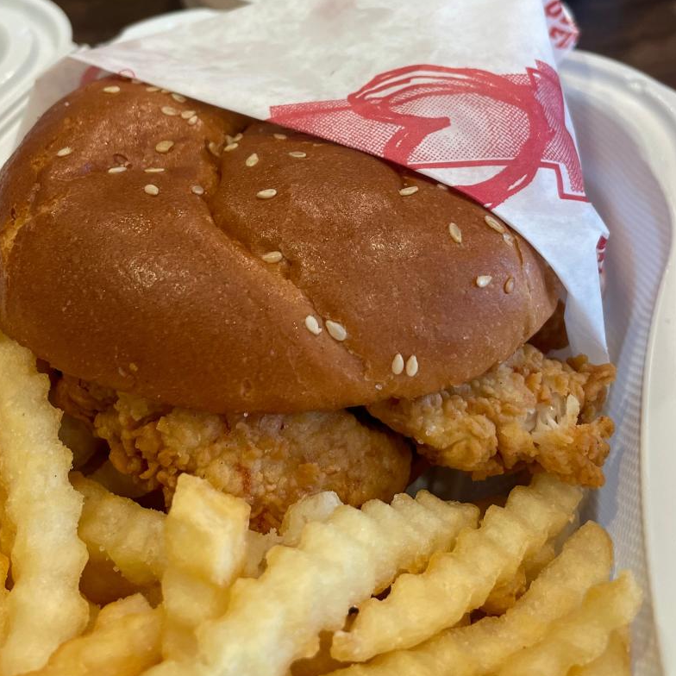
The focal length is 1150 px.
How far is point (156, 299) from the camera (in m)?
0.212
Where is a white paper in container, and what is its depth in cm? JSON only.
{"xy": [409, 96], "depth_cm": 24.7}
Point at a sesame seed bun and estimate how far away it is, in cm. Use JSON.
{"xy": [247, 259], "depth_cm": 21.7}
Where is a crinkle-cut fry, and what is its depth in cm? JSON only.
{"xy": [32, 509], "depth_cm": 20.1}
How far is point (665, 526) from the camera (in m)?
0.209
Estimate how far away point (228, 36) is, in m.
0.276
